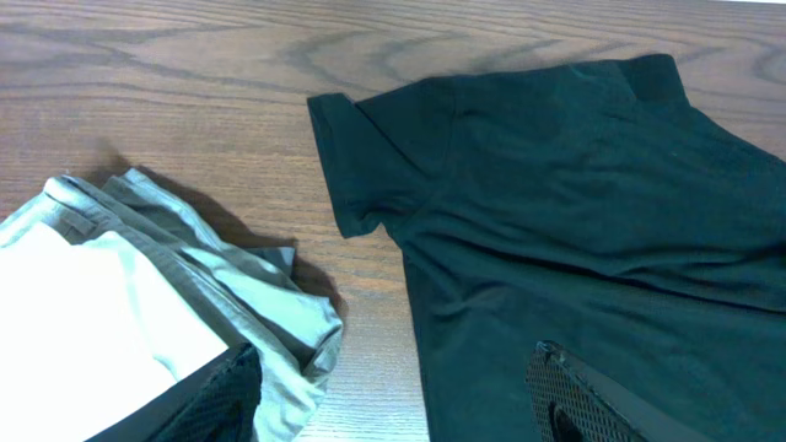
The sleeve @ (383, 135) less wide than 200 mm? yep
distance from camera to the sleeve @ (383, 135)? It's about 41.4 cm away.
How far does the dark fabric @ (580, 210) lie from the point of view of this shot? Roughly 41.0 cm.
